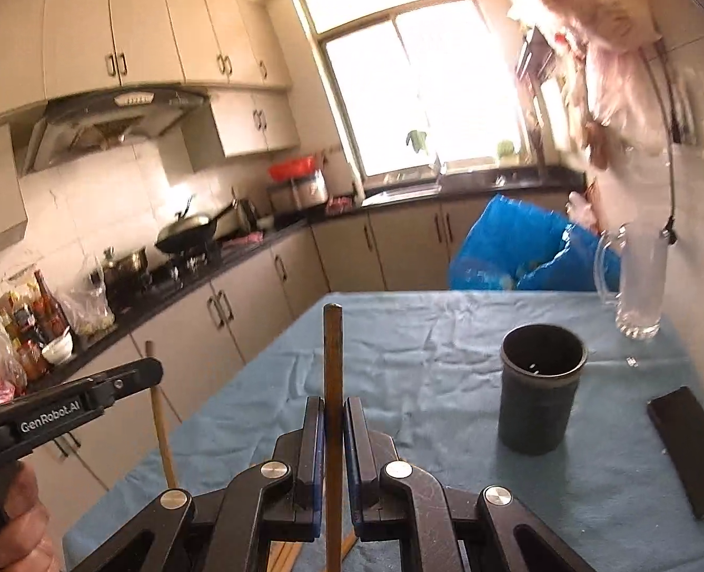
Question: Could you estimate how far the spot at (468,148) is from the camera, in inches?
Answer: It's about 72.5 in away.

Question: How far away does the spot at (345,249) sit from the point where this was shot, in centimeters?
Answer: About 176.2 cm.

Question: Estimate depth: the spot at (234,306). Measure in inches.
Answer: Roughly 50.2 in from the viewpoint.

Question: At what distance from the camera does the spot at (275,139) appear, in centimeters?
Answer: 193.5 cm from the camera.

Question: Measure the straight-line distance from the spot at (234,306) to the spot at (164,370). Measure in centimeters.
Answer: Close to 41.1 cm.

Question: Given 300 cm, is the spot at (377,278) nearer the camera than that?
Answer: yep

